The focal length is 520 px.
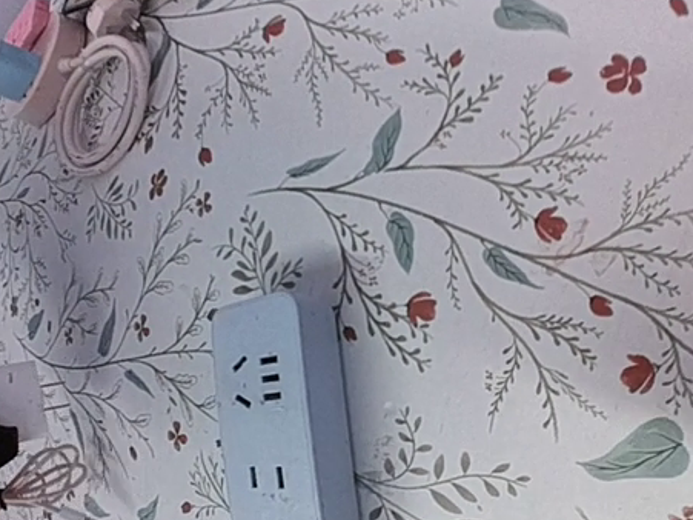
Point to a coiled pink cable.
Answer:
[99,82]

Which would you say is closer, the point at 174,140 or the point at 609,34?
the point at 609,34

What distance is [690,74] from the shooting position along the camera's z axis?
0.142 metres

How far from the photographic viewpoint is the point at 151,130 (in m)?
0.294

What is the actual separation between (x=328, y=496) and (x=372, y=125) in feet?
0.462

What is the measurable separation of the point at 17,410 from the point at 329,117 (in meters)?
0.209

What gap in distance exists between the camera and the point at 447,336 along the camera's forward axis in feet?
0.574

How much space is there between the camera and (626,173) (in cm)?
15.1

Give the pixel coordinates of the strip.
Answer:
(285,483)

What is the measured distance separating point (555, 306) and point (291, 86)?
154 millimetres

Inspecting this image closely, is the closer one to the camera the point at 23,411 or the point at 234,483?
the point at 234,483

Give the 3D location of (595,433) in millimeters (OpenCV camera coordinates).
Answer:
(76, 53, 143)

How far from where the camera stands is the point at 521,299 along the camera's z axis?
163 millimetres

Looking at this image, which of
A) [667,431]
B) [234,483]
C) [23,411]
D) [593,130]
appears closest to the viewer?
[667,431]

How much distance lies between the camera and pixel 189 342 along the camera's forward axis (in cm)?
24.4

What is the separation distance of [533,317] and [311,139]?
4.76 inches

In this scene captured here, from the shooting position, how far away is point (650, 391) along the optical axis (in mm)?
136

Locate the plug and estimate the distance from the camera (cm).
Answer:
(6, 397), 22.2 cm

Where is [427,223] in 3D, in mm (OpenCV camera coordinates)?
(29, -13, 186)

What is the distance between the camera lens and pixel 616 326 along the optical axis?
0.477ft
